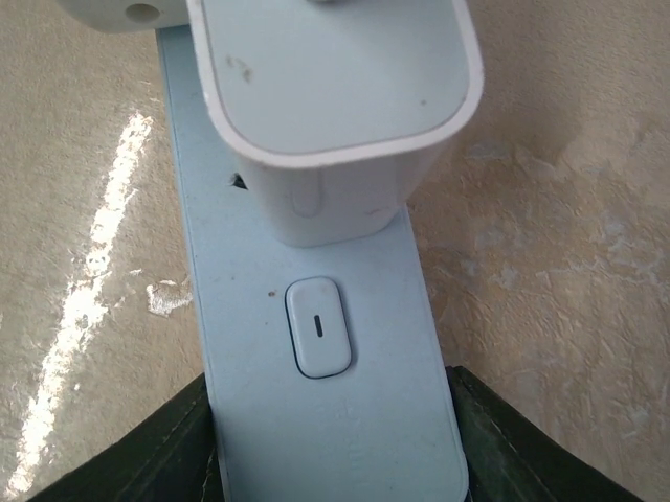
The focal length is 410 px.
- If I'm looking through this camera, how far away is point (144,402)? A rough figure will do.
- 0.10 metres.
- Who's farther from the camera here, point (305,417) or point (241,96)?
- Point (305,417).
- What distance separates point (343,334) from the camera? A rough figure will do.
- 0.07 metres.
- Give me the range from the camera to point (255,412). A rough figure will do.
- 0.07 metres.
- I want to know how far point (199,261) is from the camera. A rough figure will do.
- 0.08 metres.
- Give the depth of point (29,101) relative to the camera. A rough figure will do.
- 0.11 metres.
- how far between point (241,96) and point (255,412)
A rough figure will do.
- 0.06 metres.
